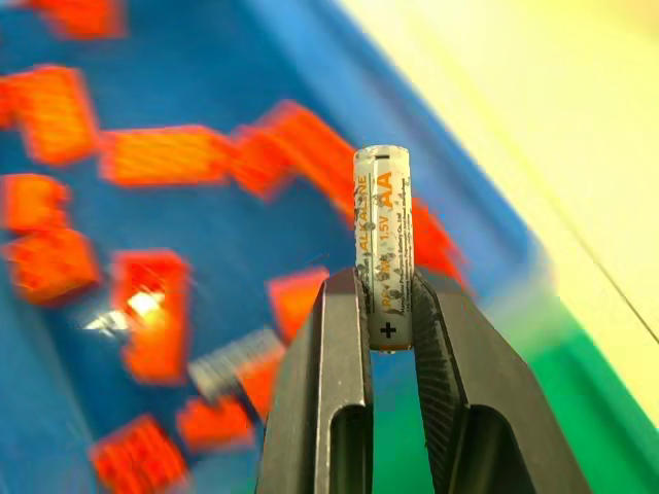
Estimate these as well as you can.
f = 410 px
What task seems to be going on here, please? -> The gripper seems to be picking up or placing a small item over a container.
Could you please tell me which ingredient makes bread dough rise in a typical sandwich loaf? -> Yeast
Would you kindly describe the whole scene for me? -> Two dark gripper jaws reach in from the bottom of the view, with a white and orange AA battery at their tips. Behind them, out of focus, is a blue container holding a number of orange-red pieces. There is a pale yellow surface at the upper right and a green area at the lower right.
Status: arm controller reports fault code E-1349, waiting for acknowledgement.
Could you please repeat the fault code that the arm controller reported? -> The arm controller reported fault code E-1349.
What's the distance from my viewpoint to the upright AA battery at column 383, row 257? Answer in a sentence. -> The camera sees the upright AA battery at column 383, row 257 at a depth of 4 inches.
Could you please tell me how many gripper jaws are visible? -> Two jaws
